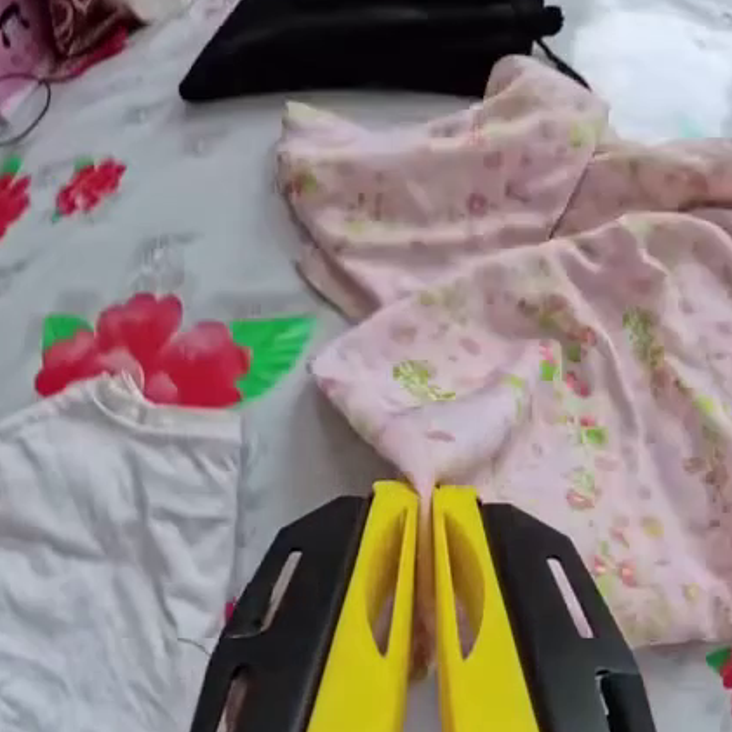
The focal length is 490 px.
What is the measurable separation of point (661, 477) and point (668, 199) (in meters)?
0.238

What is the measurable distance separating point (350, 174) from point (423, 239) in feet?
0.274

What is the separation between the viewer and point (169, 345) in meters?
0.372

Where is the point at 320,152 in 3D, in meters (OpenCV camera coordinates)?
(-0.041, -0.182, 0.405)

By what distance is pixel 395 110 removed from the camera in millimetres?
468

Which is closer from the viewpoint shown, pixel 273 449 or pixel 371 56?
pixel 273 449

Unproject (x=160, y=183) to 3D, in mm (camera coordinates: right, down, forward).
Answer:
(-204, -187, 463)

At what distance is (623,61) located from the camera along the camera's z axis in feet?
1.640

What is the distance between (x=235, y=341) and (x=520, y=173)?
10.02 inches

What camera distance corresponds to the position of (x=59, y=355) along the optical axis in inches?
15.27

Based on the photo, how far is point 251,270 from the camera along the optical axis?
1.291 ft

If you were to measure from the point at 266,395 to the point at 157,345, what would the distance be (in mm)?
107

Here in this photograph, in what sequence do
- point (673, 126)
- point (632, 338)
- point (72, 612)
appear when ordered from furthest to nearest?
point (673, 126) > point (632, 338) > point (72, 612)

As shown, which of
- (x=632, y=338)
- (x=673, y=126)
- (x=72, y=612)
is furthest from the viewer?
(x=673, y=126)

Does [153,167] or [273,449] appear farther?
[153,167]

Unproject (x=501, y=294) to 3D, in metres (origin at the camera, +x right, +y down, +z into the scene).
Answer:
(0.095, -0.054, 0.345)

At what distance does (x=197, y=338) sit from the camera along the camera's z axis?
371mm

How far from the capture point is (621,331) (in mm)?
334

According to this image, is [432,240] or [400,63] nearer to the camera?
[432,240]

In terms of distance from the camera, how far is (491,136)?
1.222ft

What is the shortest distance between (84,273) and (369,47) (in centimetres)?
34.6

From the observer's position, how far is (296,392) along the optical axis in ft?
1.118

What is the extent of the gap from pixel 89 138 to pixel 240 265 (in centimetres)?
34.0
